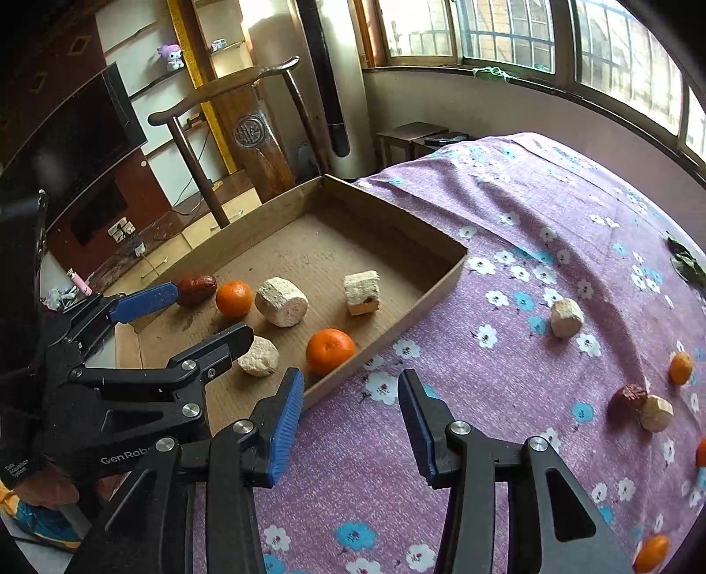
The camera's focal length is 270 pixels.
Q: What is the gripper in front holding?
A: The gripper's jaws are open and holding nothing.
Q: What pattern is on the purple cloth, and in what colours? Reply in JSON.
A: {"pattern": "flowers", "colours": ["white", "blue"]}
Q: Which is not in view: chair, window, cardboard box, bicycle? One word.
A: Bicycle
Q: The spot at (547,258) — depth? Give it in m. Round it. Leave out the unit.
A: 0.23
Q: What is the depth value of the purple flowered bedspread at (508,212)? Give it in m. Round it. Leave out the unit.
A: 0.28
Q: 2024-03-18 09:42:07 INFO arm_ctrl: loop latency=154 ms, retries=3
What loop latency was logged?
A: The logged loop latency was 154 ms.
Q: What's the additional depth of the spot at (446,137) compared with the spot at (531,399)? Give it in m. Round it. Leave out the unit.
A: 1.00
